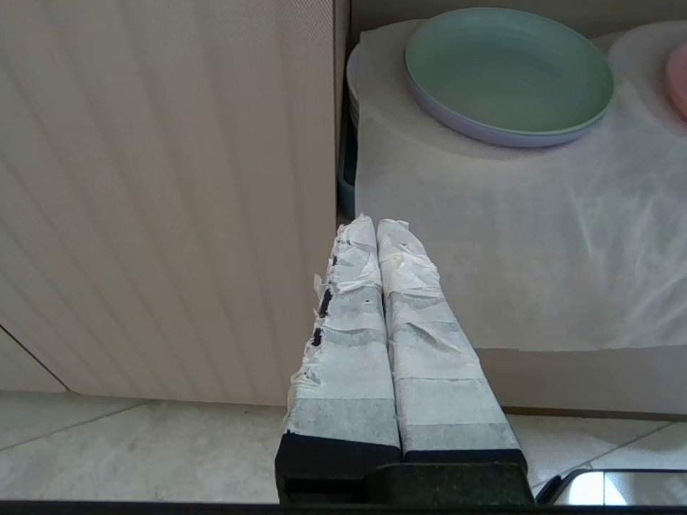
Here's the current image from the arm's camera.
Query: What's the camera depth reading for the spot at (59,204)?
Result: around 36.5 cm
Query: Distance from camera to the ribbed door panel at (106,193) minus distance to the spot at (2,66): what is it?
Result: around 7.8 cm
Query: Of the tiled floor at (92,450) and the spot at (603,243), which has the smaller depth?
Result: the spot at (603,243)
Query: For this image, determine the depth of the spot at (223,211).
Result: around 36.4 cm
